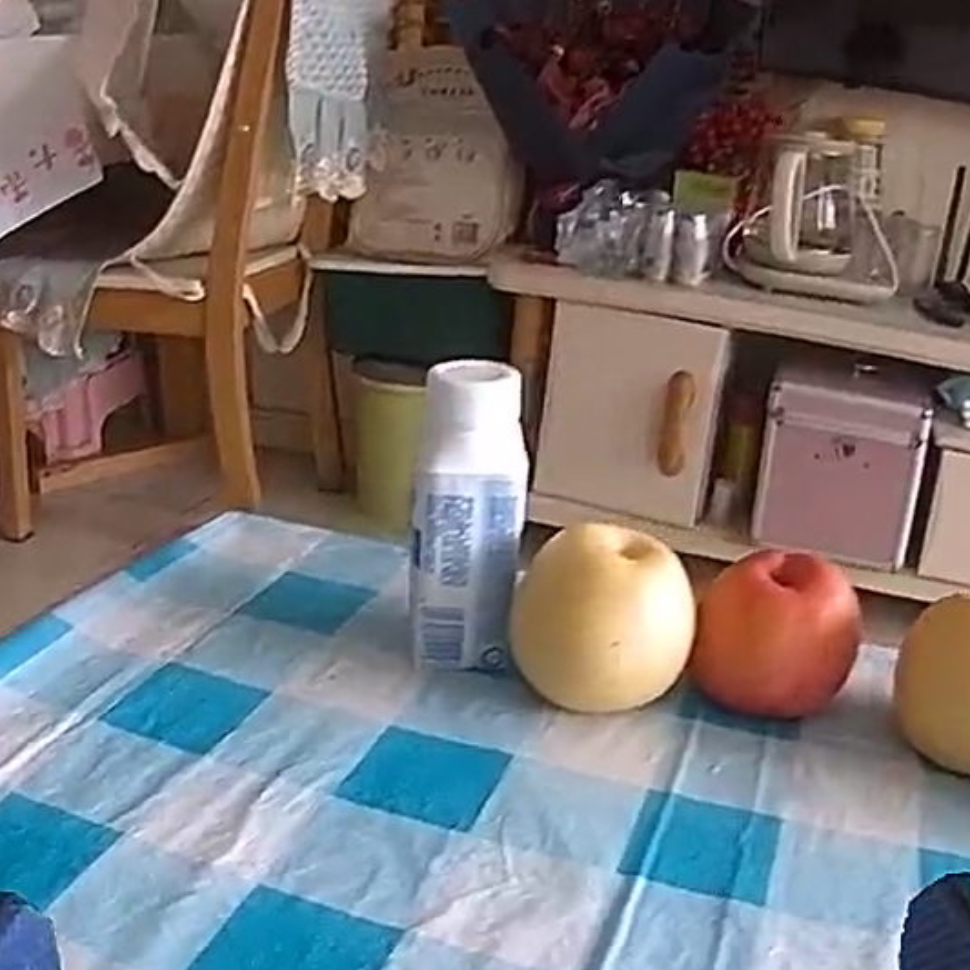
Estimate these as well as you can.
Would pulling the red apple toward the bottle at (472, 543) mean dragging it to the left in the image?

yes

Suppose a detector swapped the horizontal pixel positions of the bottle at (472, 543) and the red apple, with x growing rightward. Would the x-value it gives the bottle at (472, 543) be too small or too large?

too large

